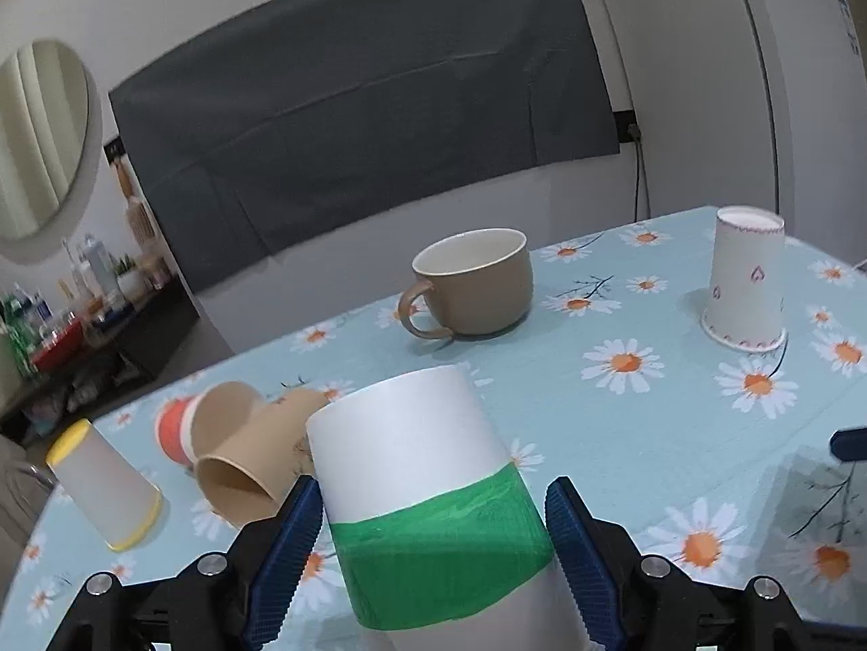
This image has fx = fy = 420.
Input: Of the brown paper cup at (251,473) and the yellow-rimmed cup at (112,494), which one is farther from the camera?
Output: The yellow-rimmed cup is more distant.
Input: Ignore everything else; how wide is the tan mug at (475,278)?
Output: About 10.1 cm.
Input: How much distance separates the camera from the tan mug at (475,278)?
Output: Close to 30.1 cm.
